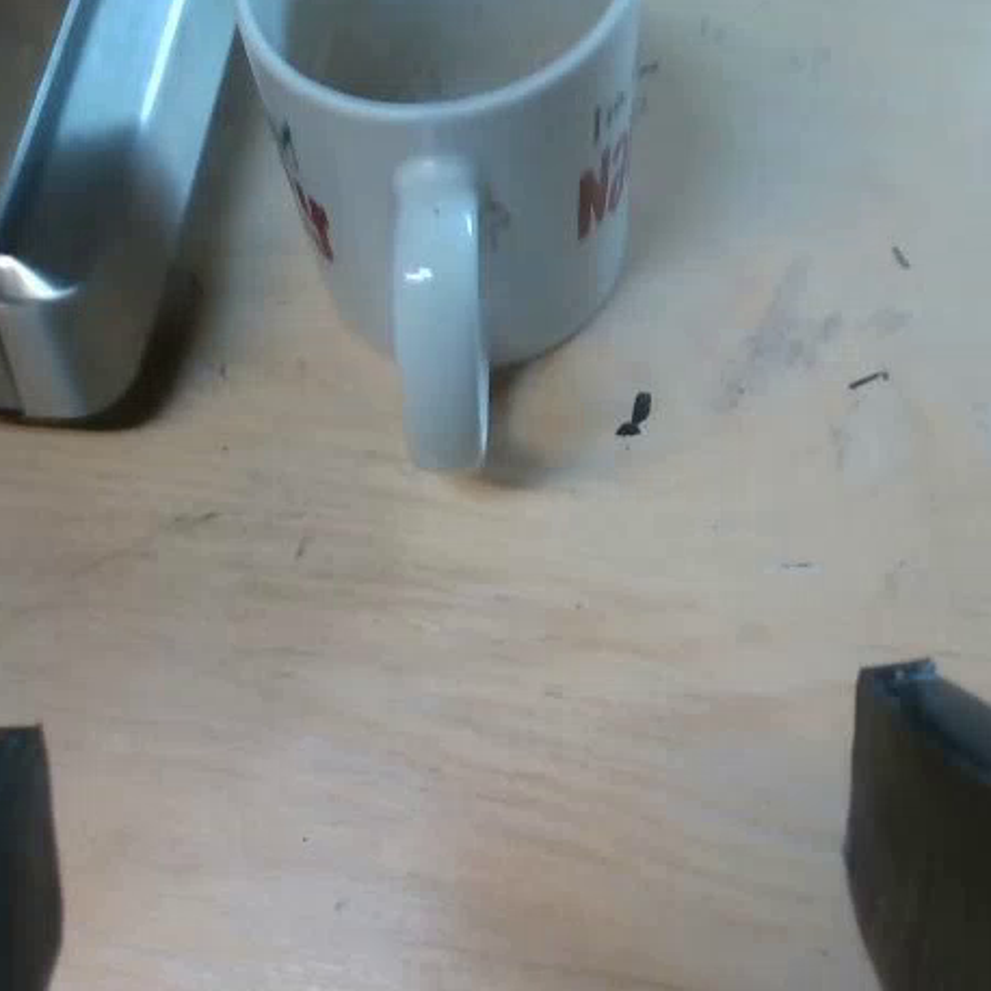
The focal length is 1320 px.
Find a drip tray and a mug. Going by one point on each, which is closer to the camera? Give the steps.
Drip tray: at (40, 189), depth ≈ 29.8 cm
Mug: at (453, 161), depth ≈ 25.5 cm
Depths: 25.5 < 29.8
Closer: mug
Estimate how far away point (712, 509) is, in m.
0.307
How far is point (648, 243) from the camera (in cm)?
34.2
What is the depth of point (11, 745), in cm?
10.4
